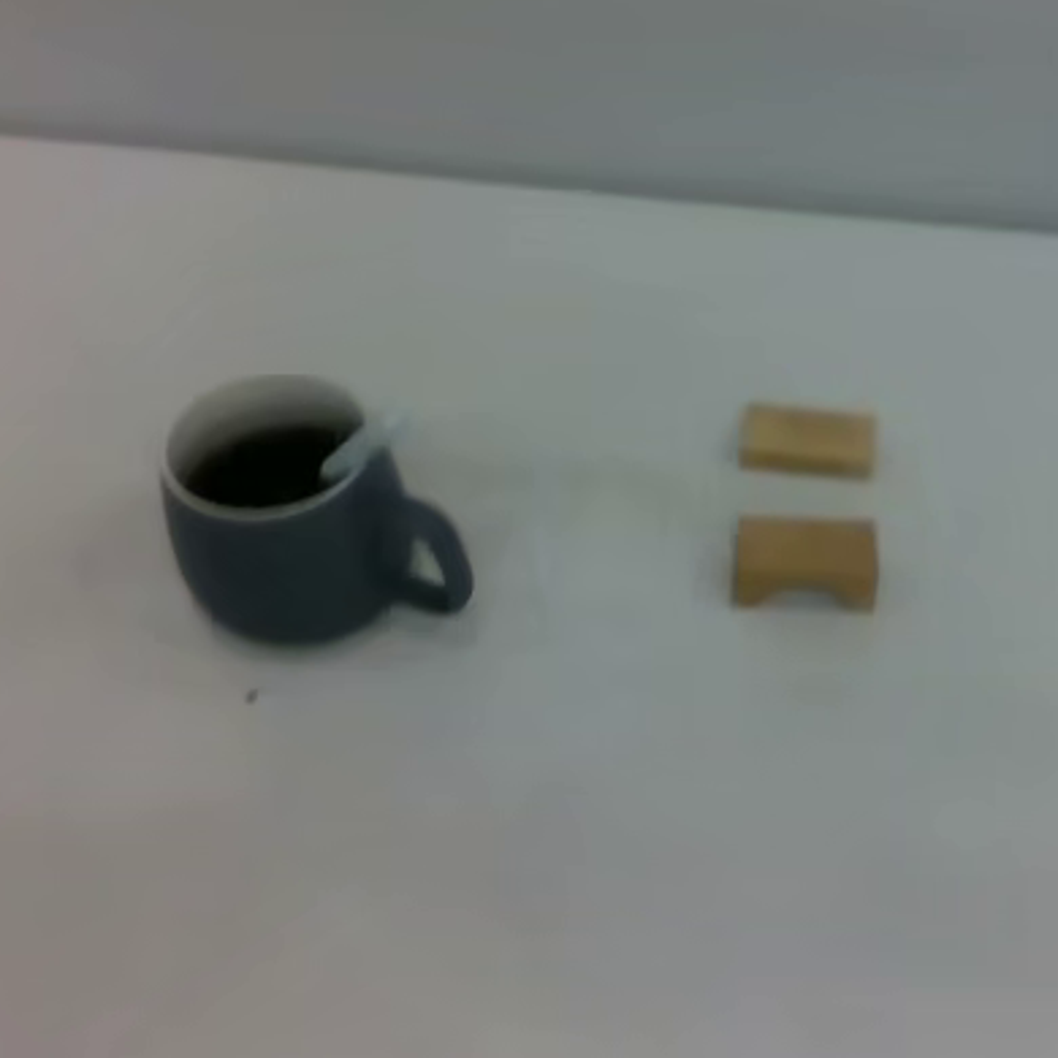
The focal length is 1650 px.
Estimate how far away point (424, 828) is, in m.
0.628
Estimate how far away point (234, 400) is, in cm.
66.5
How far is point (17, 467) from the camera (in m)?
0.734
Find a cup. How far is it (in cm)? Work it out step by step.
Pixel: (294, 557)
Edges: (282, 377), (338, 636)
Size in the image = √((338 - 282)² + (636 - 377)²) = 265 px
Actual size ≈ 10.8 cm
Distance from the camera = focal length × actual size / size in the image = 1650 × 10.8 / 265 = 67.2 cm
